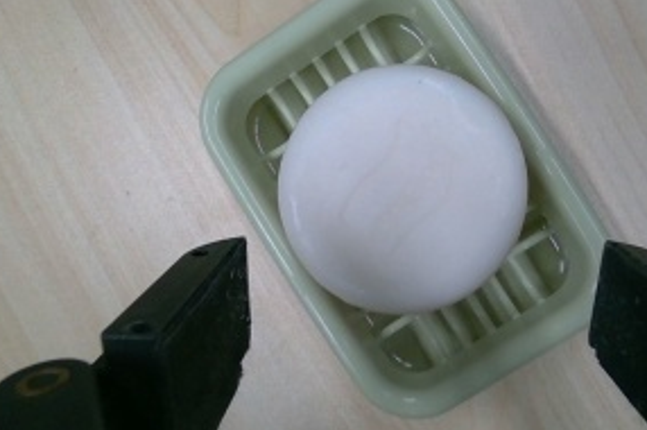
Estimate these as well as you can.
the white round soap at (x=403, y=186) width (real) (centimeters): 6.4
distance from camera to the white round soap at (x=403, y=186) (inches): 4.9
